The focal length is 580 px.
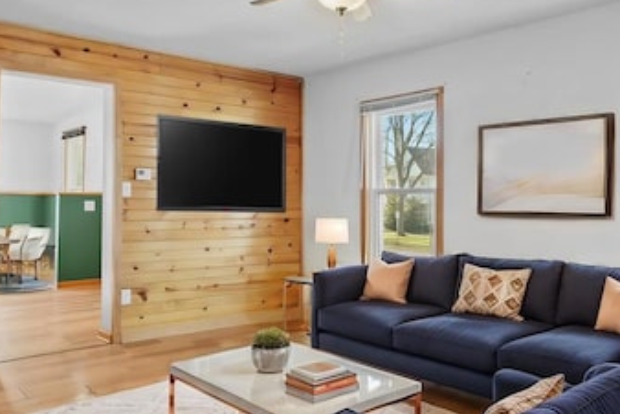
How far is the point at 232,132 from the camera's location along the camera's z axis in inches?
212

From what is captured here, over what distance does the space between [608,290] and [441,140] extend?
5.92ft

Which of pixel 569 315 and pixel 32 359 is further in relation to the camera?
pixel 32 359

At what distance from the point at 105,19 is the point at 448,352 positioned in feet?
10.4

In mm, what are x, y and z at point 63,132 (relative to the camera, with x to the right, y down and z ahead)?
(-4078, -1226, 9332)

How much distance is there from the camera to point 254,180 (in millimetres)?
5564

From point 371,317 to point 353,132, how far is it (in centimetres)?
214

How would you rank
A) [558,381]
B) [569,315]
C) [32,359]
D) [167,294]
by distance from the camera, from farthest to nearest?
[167,294], [32,359], [569,315], [558,381]

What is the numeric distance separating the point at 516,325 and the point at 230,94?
327 centimetres

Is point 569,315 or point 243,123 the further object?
point 243,123

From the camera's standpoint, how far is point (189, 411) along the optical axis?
3.22m

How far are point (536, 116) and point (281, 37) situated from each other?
6.46 feet

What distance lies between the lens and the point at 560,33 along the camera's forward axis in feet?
13.1

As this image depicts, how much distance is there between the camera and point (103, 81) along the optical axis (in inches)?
180

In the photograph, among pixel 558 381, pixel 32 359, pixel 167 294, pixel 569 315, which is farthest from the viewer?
pixel 167 294

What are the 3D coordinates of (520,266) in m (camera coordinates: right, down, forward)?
(1.36, 0.39, 3.85)

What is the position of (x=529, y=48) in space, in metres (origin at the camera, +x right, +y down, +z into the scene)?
(1.54, -1.12, 4.15)

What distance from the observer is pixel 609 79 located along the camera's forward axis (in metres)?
3.75

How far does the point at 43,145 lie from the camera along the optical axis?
9707 millimetres

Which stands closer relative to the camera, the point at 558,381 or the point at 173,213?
the point at 558,381

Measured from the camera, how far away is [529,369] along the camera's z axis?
118 inches

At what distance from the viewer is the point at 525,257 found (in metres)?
4.18

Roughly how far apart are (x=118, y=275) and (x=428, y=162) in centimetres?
276
